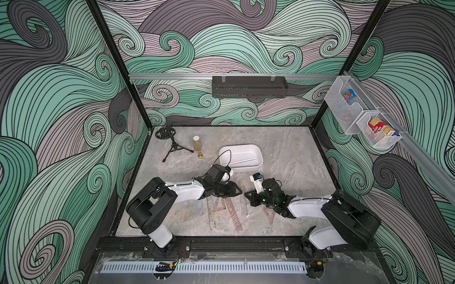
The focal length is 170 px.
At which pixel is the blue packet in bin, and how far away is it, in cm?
(351, 94), 84.8 cm
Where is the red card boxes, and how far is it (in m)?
(376, 124), 0.673 m
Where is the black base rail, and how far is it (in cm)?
(181, 245), 75.1 cm
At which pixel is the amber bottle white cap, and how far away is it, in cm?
(197, 141), 103.6 cm
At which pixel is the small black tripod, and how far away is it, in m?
(165, 132), 0.874 m
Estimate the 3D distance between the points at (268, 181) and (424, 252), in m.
0.55
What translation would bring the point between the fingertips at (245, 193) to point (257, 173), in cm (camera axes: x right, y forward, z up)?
5.2, -6.7, 11.8
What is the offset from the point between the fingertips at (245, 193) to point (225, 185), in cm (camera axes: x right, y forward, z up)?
-10.2, -9.8, 6.9
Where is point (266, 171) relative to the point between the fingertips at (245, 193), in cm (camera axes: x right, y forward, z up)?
13.5, 11.0, 9.8
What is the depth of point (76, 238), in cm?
65.4
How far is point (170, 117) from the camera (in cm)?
121.5
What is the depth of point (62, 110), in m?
0.60
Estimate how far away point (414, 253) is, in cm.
61.6
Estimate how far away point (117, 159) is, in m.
0.91
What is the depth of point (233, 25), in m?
0.79
